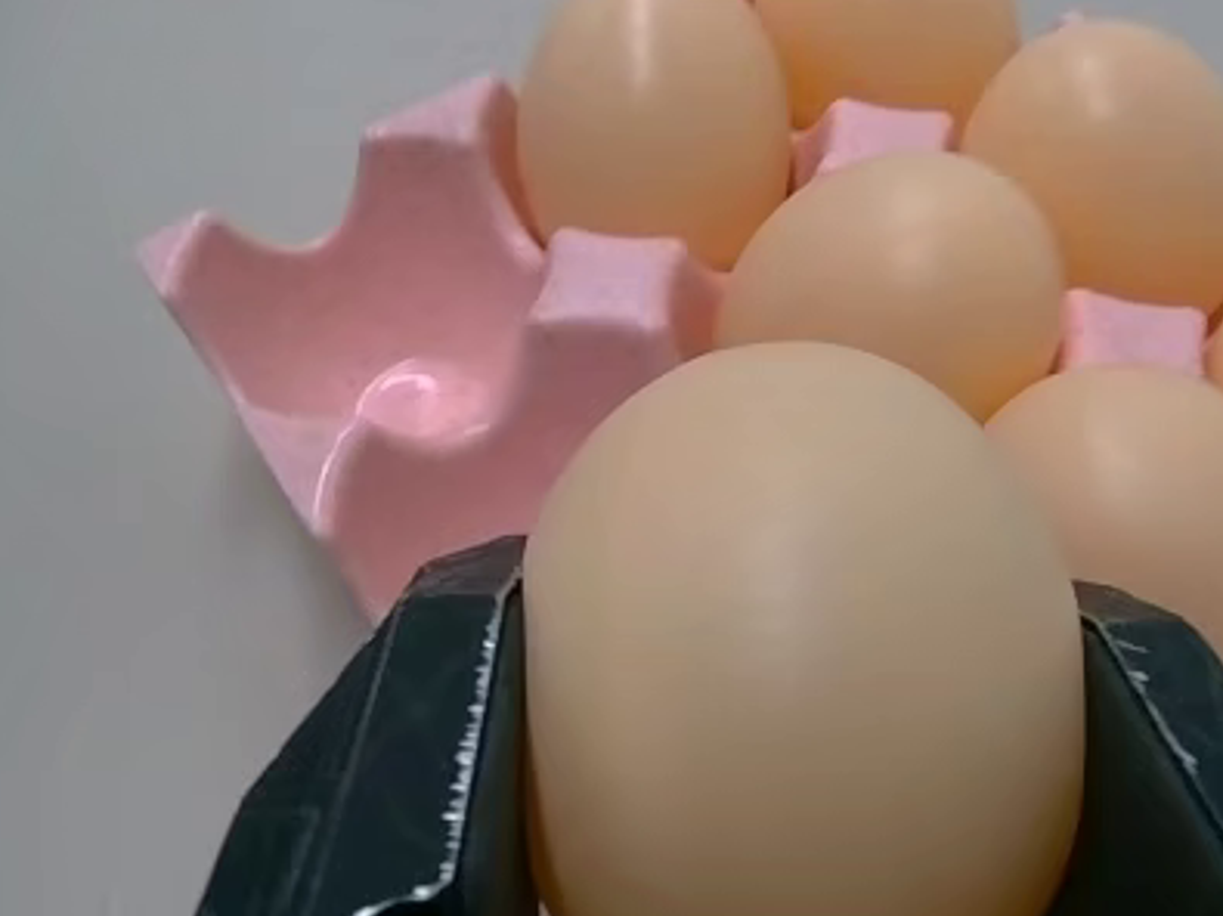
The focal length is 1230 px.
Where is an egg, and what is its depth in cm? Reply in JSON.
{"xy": [806, 710], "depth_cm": 6.9}
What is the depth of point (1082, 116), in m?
0.16
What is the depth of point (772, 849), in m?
0.07
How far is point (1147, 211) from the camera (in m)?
0.15
